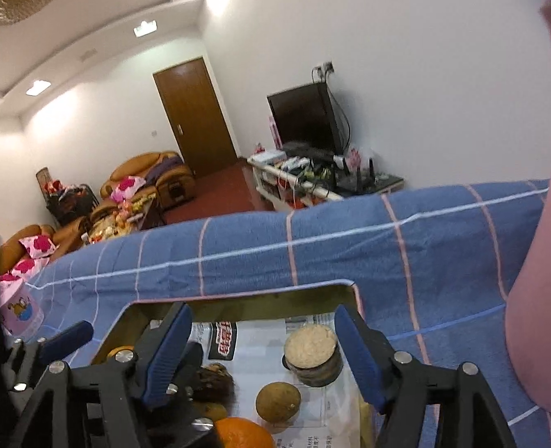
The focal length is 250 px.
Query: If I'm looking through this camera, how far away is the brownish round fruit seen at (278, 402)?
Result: 0.118 metres.
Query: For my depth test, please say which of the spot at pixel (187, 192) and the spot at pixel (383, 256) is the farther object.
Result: The spot at pixel (187, 192).
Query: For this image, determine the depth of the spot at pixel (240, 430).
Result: 0.095 metres.
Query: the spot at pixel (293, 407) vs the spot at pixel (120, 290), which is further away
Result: The spot at pixel (120, 290).
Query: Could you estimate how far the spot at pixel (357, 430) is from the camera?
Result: 0.104 metres.
